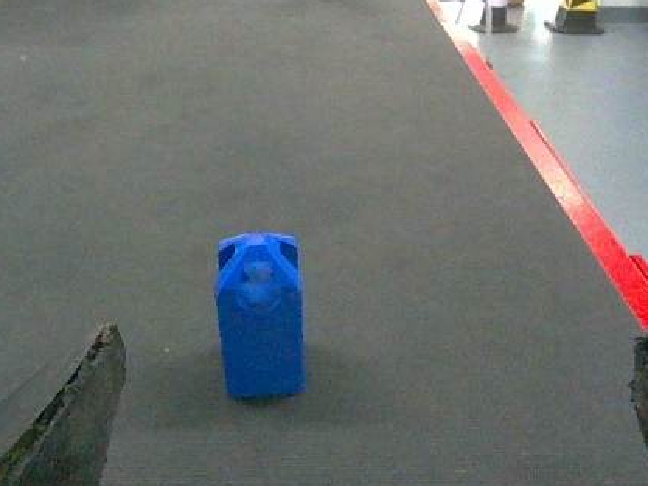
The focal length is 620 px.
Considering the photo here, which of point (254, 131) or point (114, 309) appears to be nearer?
point (114, 309)

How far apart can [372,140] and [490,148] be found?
12.8cm

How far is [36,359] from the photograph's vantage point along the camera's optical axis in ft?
1.286

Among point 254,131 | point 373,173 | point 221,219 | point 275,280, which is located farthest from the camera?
point 254,131

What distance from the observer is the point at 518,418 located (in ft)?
1.169

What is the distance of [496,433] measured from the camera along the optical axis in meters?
0.347

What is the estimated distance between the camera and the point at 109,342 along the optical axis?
0.095 meters

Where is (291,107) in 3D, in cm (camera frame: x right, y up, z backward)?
(-4.1, 16.7, -75.9)

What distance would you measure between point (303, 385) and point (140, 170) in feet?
1.095

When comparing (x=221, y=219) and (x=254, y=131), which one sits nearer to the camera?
(x=221, y=219)

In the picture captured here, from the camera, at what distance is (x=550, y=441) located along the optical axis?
343 millimetres

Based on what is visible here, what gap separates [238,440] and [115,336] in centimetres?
25.8

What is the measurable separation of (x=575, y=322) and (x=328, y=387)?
18.1 cm

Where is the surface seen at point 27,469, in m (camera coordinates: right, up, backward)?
(-0.035, -0.026, -0.073)

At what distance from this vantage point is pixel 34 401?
8.0cm

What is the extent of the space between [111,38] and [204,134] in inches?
16.86

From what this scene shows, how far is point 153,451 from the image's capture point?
0.336m

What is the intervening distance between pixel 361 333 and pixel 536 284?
14.5 centimetres

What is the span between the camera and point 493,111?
759 millimetres

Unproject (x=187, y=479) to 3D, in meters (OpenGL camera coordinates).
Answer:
(-0.070, -0.120, -0.322)

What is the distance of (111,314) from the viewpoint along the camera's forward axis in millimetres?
427

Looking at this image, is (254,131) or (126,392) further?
(254,131)

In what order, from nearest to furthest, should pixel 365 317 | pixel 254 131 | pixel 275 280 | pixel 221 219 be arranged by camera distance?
1. pixel 275 280
2. pixel 365 317
3. pixel 221 219
4. pixel 254 131
